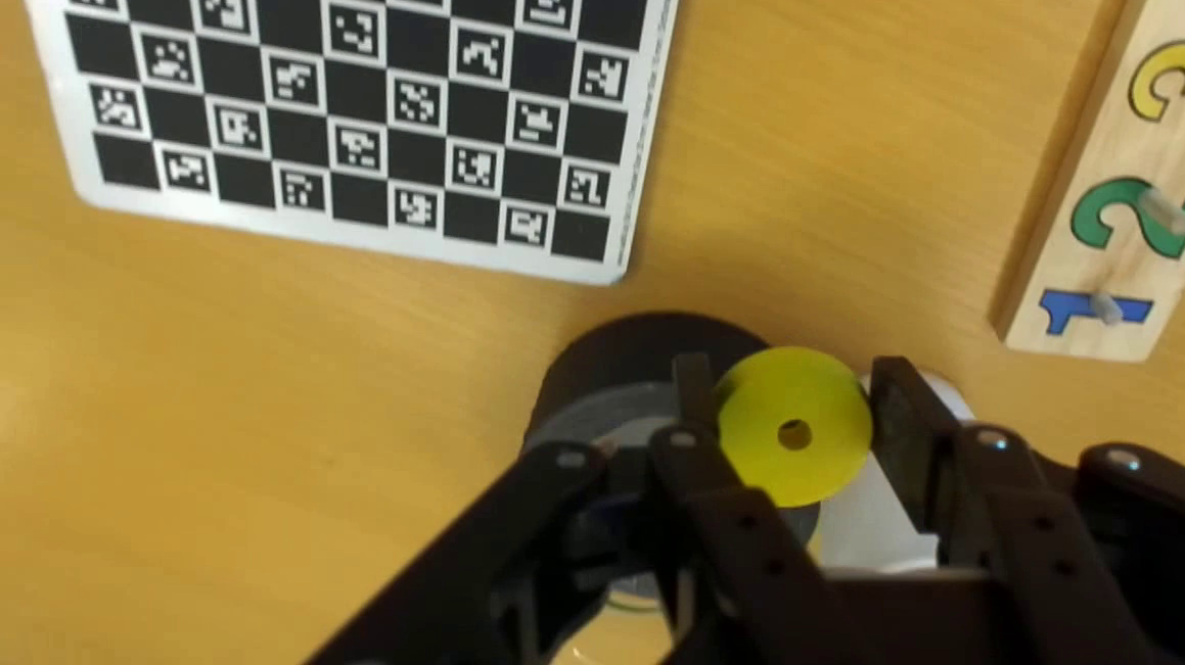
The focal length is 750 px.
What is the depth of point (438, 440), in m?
0.350
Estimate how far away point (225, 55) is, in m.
0.242
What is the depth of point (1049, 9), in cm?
23.0
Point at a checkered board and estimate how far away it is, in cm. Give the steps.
Position in the image: (370, 89)
Edge pixels: (53, 106), (656, 106)
Size in pixels = 656 − 53 = 603 px
Physical size ≈ 20.3 cm
Depth = focal length × physical size ÷ size in pixels = 750 × 20.3 ÷ 603 = 25.2 cm
